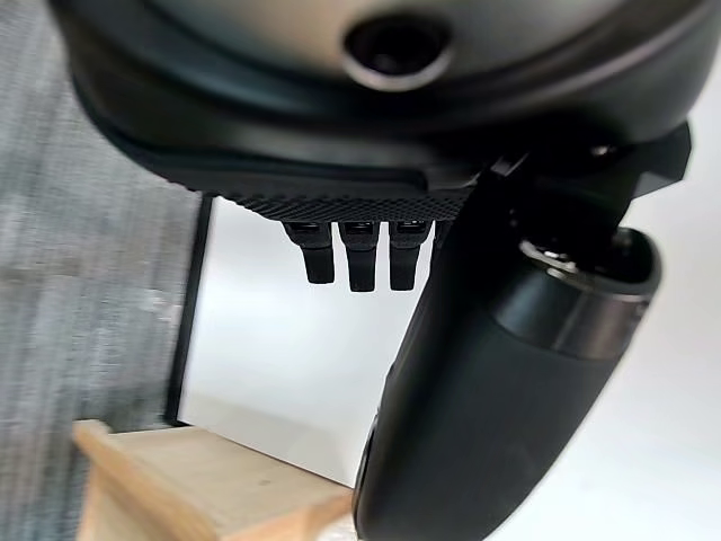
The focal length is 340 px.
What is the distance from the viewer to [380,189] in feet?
0.243

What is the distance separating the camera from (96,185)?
1.816 ft

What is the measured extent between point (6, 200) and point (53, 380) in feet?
0.868

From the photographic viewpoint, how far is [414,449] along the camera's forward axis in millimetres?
70

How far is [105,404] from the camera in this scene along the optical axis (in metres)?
0.552

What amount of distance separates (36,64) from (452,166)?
2.436 ft

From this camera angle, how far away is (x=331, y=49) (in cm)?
4.6

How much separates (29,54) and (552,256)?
77.1 cm

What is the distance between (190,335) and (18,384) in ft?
0.738

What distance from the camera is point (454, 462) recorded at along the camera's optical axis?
6.9 cm

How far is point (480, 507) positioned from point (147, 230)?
70.2 cm

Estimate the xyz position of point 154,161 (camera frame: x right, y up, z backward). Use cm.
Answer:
(-4.0, 2.2, -6.2)

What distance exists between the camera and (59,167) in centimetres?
51.7

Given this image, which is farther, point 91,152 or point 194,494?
point 91,152

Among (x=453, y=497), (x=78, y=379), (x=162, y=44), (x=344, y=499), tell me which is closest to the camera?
(x=162, y=44)

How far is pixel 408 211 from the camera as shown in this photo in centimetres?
9.2

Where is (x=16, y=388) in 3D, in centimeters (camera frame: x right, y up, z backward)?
(-50.2, -14.5, -46.9)

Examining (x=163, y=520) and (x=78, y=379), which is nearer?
(x=163, y=520)

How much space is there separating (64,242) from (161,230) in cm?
14.0

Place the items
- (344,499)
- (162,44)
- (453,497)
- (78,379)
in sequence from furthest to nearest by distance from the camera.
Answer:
(78,379), (344,499), (453,497), (162,44)

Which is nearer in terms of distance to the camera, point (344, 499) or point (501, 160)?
point (501, 160)

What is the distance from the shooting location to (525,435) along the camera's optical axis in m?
0.064

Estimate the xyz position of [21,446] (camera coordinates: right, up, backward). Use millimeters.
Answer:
(-496, -228, -469)
